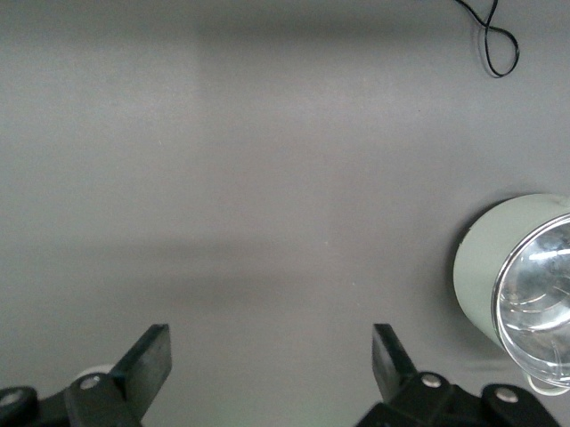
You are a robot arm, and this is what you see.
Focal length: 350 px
sensor-to-surface at (436, 181) distance ... 54.1 cm
the surface at (191, 393) distance from viewpoint ... 61.3 cm
estimated 3D distance, the surface at (436, 181) to the surface at (191, 393) ... 55.7 cm
the surface at (437, 279) camera depth ... 57.2 cm
dist the surface at (164, 273) to the surface at (447, 315) ... 48.3 cm
the surface at (447, 315) distance from lens ... 58.4 cm
est. distance the surface at (301, 89) to the surface at (437, 279) ... 37.9 cm
the surface at (334, 83) depth (from camera) ... 51.3 cm
